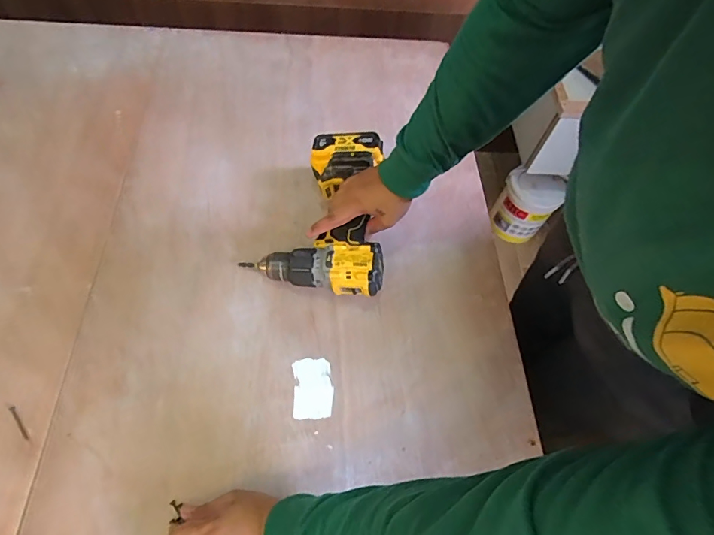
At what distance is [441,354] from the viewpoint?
0.59 meters

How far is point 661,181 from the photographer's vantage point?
0.23 metres

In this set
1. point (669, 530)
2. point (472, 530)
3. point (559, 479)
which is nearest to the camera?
point (669, 530)

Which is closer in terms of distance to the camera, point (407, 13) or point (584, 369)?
point (584, 369)

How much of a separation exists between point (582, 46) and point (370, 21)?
89.4 cm

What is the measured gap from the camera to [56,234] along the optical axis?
2.077 feet

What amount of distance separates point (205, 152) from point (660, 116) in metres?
0.67

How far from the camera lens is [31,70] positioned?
0.77 m

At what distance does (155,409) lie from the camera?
0.52 m

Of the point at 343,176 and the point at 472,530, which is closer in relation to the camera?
the point at 472,530

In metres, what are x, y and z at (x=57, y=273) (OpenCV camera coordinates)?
(-0.434, 0.008, 0.599)

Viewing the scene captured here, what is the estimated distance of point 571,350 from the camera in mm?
659

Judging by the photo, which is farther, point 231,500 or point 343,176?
point 343,176

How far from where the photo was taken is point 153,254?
63.0 centimetres

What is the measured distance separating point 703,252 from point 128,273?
64.1 centimetres

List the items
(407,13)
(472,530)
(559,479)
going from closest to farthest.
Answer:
1. (559,479)
2. (472,530)
3. (407,13)

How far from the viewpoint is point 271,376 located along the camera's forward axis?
21.86 inches

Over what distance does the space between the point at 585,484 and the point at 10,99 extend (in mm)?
996

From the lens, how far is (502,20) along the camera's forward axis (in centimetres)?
40.0

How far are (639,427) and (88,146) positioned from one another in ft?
2.91

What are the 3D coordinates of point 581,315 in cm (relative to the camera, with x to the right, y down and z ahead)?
(29.6, 6.3, 58.5)

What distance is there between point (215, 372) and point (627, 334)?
0.46 m

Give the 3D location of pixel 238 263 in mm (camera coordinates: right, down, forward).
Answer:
(-176, -6, 627)
